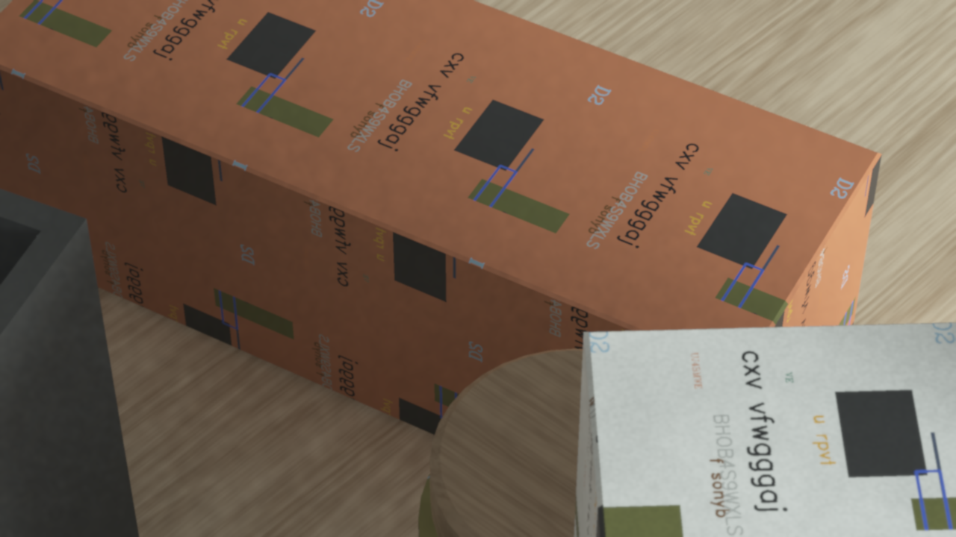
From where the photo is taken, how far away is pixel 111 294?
69.3cm

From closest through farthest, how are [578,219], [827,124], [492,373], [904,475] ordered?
[904,475] → [492,373] → [578,219] → [827,124]

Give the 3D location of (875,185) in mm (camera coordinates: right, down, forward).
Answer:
(96, -20, 635)

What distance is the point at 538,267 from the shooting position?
0.60 meters

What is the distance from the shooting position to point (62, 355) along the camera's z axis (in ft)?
1.61

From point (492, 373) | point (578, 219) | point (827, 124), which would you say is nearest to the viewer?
point (492, 373)

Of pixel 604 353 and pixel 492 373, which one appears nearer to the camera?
pixel 604 353

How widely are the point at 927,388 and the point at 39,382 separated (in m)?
0.17

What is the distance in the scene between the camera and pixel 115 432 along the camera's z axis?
52.6 centimetres

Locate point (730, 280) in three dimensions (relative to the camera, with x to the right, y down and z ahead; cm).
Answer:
(5.7, 0.3, 60.0)

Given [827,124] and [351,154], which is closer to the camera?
[351,154]

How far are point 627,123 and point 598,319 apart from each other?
0.06 meters

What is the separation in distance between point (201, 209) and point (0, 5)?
0.15 metres

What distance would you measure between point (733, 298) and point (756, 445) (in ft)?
0.66

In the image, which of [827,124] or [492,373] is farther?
[827,124]

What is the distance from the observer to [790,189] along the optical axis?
2.031 feet

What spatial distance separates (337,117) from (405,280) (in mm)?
44

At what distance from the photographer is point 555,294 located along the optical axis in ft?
1.96

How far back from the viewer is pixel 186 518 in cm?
64.6

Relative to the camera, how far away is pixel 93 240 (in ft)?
2.23

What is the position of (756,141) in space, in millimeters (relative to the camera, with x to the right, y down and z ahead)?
(66, -30, 629)

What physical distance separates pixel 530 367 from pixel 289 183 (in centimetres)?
12.6

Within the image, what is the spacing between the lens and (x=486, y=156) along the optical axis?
2.054 feet
